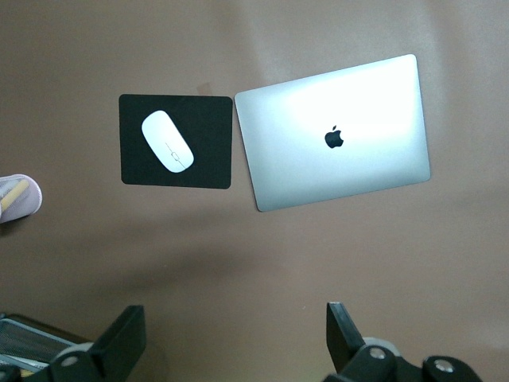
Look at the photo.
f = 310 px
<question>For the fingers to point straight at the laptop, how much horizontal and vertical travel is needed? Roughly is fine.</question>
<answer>Move the gripper 143 millimetres to the right and 131 millimetres up.</answer>
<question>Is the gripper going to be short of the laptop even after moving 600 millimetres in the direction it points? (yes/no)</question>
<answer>No.</answer>
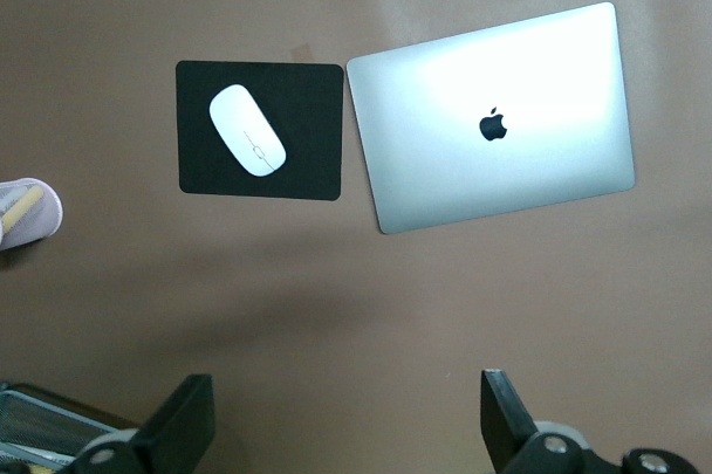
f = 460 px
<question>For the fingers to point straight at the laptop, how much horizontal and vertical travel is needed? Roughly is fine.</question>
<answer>Move the gripper 143 millimetres to the right and 134 millimetres up.</answer>
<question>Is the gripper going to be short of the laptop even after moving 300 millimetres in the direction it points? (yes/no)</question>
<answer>Yes.</answer>
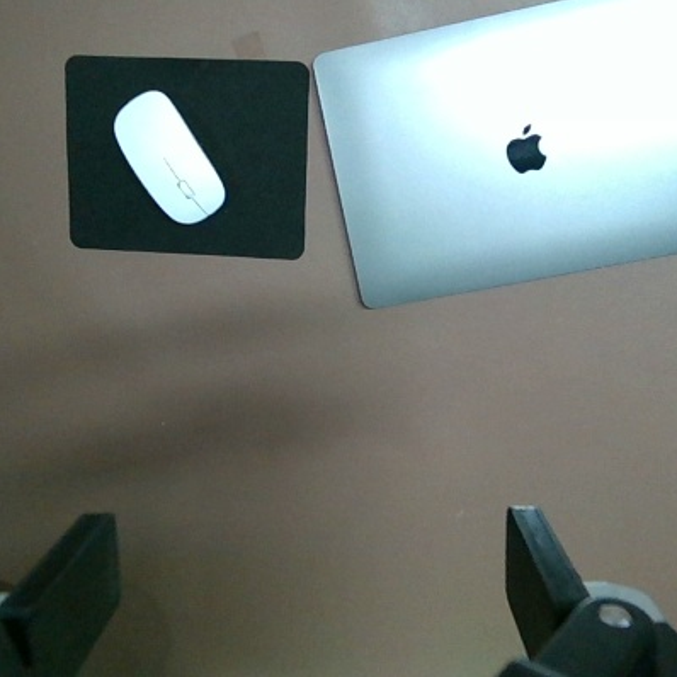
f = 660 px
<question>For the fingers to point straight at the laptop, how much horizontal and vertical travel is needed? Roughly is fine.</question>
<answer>Move the gripper 155 millimetres to the right and 137 millimetres up.</answer>
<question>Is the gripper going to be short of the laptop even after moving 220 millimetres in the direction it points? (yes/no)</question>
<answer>Yes.</answer>
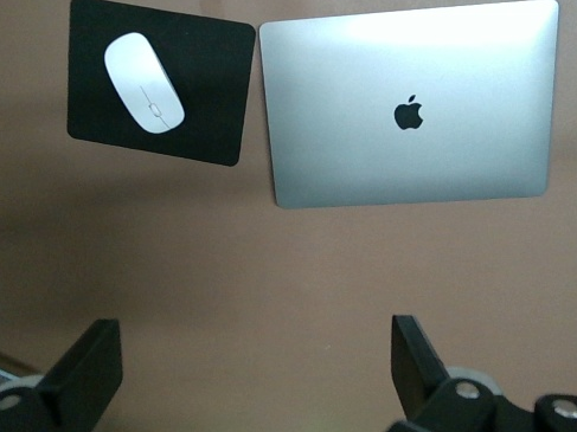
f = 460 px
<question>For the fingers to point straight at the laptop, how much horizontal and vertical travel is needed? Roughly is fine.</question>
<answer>Move the gripper 154 millimetres to the right and 86 millimetres up.</answer>
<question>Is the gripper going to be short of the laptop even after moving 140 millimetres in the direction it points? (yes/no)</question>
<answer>Yes.</answer>
